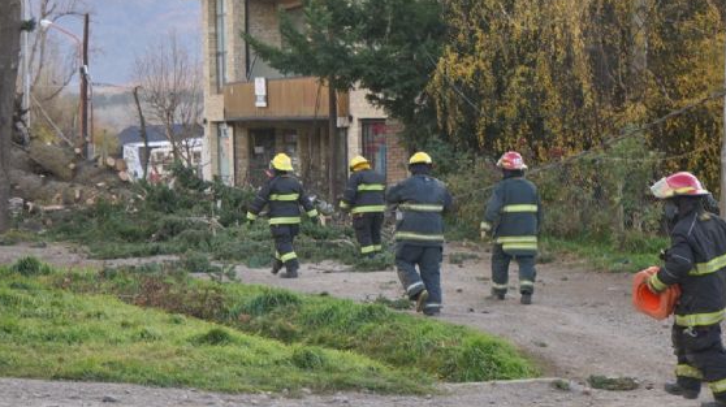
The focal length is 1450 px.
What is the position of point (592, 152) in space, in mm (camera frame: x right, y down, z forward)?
(3649, -806, 22960)

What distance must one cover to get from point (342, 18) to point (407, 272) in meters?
13.1

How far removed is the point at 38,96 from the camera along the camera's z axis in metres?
76.0

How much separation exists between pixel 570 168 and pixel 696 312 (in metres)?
13.1

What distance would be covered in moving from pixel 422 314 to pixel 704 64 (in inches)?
408

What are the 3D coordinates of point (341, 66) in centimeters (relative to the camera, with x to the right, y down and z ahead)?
(-42, -264, 2793)

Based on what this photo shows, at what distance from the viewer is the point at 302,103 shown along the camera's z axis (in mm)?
42730

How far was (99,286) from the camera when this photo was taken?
60.6 feet

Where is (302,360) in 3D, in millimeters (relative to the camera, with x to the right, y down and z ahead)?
(-531, 1383, 12707)

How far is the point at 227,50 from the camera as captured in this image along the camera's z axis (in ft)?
166

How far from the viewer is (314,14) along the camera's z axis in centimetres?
2768

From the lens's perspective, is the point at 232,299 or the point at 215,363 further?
the point at 232,299

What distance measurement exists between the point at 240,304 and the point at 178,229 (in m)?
9.54

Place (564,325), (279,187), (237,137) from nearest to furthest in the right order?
(564,325)
(279,187)
(237,137)

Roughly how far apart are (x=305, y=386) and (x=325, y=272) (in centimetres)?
872

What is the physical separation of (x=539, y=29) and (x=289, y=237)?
7.08m

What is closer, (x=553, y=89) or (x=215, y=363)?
(x=215, y=363)

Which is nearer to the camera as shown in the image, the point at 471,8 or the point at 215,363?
the point at 215,363

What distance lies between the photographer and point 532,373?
43.0 ft

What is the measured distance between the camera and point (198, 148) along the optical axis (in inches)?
2655

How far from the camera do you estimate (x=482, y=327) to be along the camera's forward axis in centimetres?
1501

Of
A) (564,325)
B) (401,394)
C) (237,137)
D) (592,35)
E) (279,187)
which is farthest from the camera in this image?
(237,137)

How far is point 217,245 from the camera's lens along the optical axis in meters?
23.6
